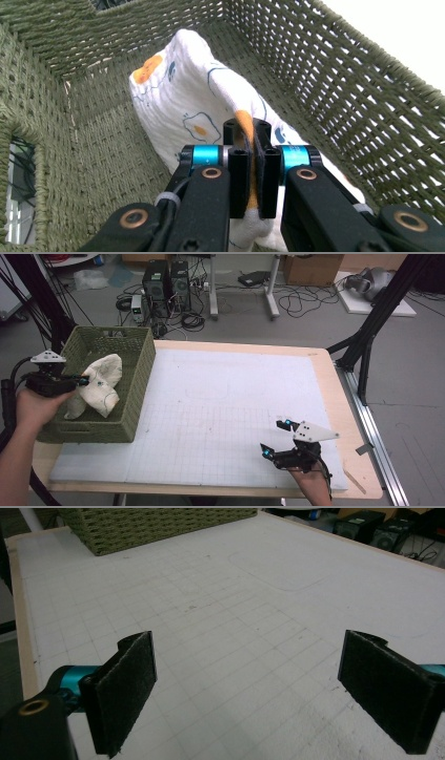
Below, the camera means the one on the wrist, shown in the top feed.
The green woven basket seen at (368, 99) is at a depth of 17.2 cm.
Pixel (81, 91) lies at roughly 29.3 cm from the camera.
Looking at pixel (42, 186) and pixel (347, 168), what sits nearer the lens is pixel (42, 186).
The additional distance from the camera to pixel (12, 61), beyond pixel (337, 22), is 3.7 cm.
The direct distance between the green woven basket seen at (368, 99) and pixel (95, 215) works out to 26.0 cm.
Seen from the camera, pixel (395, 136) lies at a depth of 16.4 cm.
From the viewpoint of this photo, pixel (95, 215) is 21.8 cm away.
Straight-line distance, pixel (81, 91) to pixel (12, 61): 9.0 cm.
